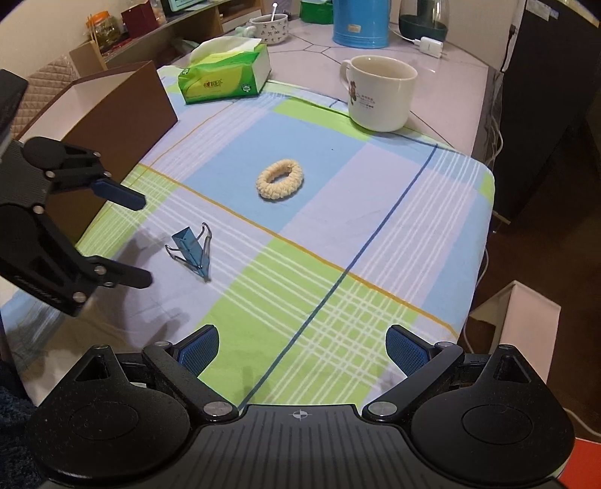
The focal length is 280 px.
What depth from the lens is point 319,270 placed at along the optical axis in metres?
0.246

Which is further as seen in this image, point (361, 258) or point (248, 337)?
point (361, 258)

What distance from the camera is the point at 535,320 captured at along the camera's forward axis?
573mm

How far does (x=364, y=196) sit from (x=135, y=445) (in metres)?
0.278

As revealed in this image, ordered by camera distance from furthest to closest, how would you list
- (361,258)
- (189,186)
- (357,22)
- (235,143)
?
(357,22) > (235,143) > (189,186) > (361,258)

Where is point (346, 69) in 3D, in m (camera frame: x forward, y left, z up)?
(0.314, -0.063, 0.260)

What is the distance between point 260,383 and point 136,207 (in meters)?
0.193

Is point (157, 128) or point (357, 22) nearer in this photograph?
point (157, 128)

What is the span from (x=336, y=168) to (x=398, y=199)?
0.077 m

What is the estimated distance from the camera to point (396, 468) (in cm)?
3.8

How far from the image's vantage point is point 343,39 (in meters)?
0.472

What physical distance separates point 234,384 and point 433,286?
18.9cm

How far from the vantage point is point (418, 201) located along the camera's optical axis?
27.1 cm

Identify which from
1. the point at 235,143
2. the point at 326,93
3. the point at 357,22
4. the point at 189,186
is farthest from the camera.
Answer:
the point at 357,22

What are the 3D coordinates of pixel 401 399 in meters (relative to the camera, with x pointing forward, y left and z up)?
(0.060, -0.025, -0.034)

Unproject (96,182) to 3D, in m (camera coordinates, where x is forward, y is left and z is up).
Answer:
(0.186, 0.173, 0.066)

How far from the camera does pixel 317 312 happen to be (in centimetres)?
22.9

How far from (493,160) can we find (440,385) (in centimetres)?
38.4

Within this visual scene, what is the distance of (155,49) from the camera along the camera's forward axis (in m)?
1.024

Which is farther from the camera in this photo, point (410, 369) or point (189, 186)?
point (189, 186)

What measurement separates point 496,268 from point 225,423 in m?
1.202

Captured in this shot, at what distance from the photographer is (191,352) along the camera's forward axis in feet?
0.325

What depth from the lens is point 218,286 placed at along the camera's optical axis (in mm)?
247
